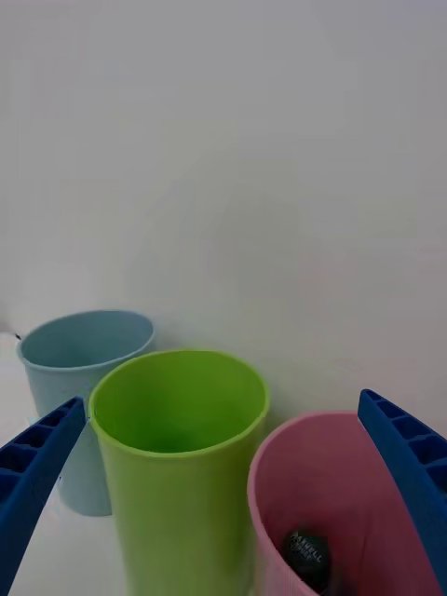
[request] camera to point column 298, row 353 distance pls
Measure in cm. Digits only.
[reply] 41.1
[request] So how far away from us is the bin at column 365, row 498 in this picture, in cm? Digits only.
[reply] 32.2
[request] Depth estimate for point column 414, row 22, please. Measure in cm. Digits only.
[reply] 27.2
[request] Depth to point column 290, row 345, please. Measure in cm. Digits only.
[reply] 41.5
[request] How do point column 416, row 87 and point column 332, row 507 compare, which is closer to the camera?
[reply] point column 416, row 87
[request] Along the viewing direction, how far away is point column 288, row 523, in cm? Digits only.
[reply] 32.6
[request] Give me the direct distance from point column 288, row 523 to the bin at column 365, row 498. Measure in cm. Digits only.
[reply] 7.2
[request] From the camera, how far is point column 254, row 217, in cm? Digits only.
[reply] 39.6
